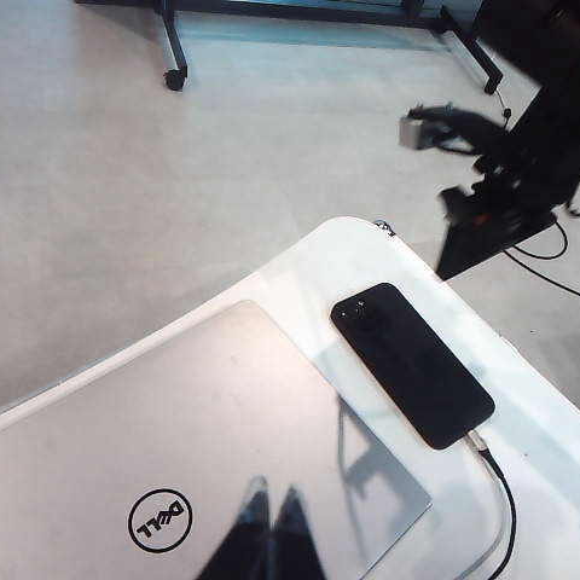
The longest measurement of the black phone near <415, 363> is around 161 millimetres.
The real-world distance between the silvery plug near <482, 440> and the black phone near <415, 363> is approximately 86 millimetres.
